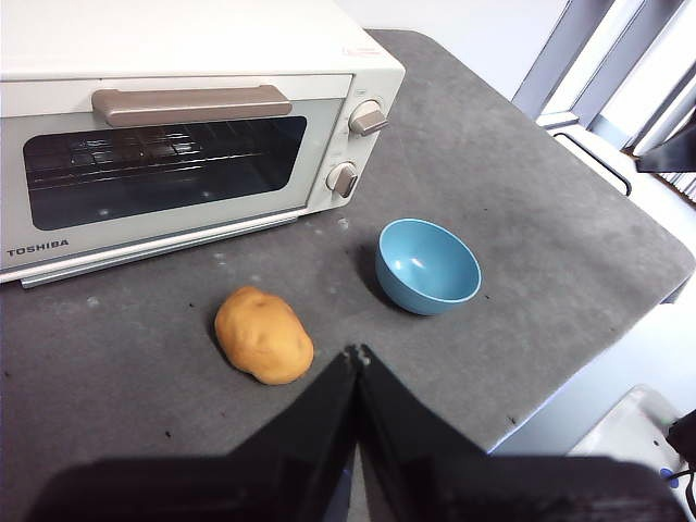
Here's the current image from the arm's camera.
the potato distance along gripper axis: 24.5 cm
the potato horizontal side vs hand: left
